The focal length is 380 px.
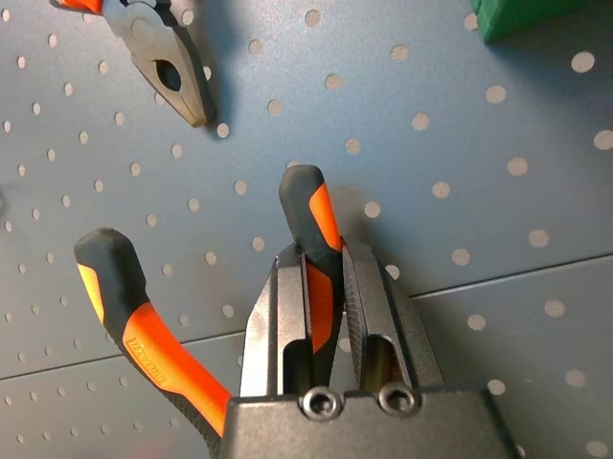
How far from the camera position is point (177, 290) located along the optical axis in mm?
172

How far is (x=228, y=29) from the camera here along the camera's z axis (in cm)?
14.8

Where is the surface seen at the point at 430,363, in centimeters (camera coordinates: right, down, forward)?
(2.6, 2.7, 7.6)

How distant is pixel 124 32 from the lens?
0.139 m

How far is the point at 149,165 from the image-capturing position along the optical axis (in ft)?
0.553

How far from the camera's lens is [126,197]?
17.5cm

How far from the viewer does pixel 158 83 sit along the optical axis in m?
0.145

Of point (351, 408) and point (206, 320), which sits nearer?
point (351, 408)

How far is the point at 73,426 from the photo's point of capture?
20.6 cm

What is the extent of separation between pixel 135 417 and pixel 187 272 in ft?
0.282

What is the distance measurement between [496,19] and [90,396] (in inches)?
9.52

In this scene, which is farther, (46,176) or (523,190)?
(46,176)

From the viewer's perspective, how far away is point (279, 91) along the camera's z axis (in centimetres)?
14.4

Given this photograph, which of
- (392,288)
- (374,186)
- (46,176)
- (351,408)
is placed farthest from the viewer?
(46,176)

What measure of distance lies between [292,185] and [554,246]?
0.086 meters

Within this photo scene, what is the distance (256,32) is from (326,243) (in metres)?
0.091

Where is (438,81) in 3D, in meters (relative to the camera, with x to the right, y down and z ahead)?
(0.045, -0.049, 0.125)

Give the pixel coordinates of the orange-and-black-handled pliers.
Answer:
(124,316)
